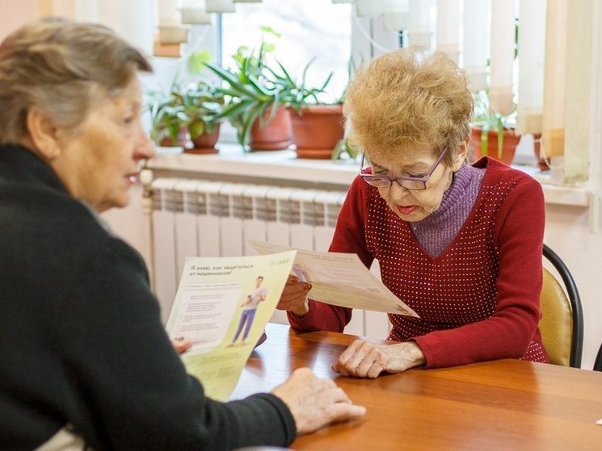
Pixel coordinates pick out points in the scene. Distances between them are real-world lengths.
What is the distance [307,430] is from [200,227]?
195cm

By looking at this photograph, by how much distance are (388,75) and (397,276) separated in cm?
44

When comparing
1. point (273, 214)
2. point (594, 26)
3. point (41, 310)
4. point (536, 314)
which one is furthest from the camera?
point (273, 214)

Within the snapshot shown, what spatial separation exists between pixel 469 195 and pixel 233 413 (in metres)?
0.84

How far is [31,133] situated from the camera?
1.12m

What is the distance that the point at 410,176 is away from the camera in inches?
70.5

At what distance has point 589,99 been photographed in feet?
7.76

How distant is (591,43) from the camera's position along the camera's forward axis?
234cm

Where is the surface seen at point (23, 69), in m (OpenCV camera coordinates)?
(-0.33, -0.19, 1.10)

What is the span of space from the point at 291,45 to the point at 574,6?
1.25 meters

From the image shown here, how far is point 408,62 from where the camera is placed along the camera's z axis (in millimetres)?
1786

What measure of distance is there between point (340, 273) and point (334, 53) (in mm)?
1715

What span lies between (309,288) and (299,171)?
124cm

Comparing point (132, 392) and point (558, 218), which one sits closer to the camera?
point (132, 392)

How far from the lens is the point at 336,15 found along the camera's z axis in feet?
10.6

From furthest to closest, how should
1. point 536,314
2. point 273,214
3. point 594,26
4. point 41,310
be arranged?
point 273,214 → point 594,26 → point 536,314 → point 41,310

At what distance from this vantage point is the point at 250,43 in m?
3.41

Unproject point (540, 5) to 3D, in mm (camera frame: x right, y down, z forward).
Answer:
(629, -578, 2418)

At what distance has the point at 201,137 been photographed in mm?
3295

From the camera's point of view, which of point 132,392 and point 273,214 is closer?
point 132,392

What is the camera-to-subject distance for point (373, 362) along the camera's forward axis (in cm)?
158

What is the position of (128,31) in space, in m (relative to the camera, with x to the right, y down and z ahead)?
(-0.63, -0.71, 3.38)
